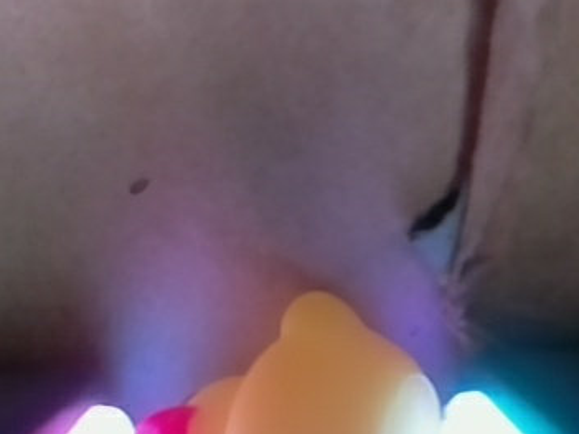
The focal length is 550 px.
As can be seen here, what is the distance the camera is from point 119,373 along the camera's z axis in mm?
60

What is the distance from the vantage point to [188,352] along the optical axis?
0.06 metres

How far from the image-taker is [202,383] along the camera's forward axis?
0.06 m

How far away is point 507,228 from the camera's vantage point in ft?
0.19

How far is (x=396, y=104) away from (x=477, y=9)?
0.01 meters

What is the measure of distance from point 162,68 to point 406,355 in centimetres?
4.1

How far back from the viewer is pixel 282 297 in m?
0.06

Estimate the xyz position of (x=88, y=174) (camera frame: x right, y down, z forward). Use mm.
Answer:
(-20, -4, 53)

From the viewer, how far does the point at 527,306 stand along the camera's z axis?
0.06 metres

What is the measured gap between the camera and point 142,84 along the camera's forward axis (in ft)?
0.17

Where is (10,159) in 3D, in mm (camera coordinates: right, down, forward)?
(-27, -6, 52)

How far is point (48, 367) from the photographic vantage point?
0.194ft

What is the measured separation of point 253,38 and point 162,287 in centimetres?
2.7

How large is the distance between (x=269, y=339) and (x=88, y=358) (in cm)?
2.0

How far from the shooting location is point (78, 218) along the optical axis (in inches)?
2.14

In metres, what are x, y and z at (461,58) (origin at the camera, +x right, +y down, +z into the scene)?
(0.017, -0.016, 0.054)
